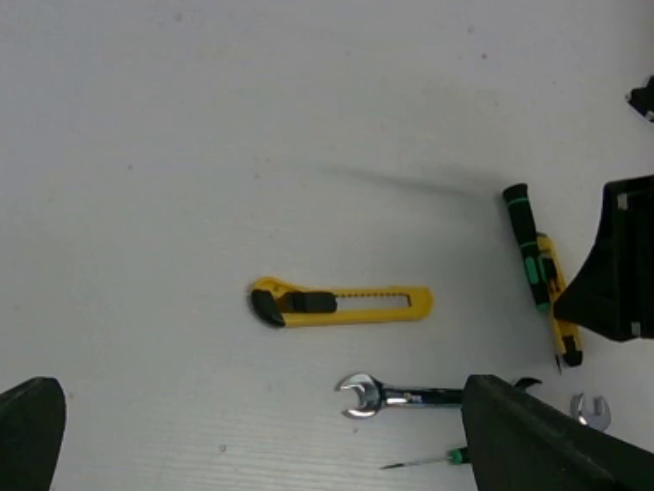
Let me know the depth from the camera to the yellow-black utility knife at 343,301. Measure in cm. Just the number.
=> 43.8
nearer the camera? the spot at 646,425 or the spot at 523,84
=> spot at 646,425
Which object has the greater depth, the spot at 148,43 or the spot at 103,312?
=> spot at 148,43
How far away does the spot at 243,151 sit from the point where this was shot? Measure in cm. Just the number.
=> 45.8
